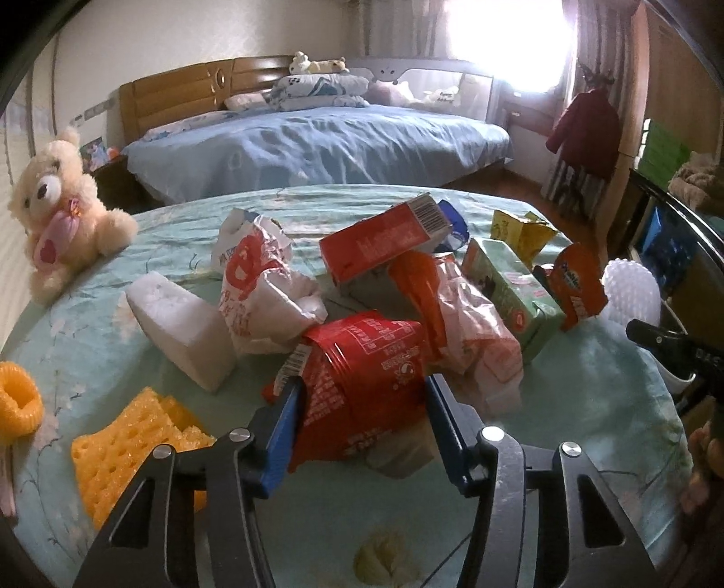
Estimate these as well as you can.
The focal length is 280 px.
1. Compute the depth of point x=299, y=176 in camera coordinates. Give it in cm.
37.5
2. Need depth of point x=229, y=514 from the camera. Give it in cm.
4.4
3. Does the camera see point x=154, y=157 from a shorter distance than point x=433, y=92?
Yes
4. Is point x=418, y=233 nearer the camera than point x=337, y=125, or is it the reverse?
point x=418, y=233
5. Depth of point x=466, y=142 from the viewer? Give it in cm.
83.0
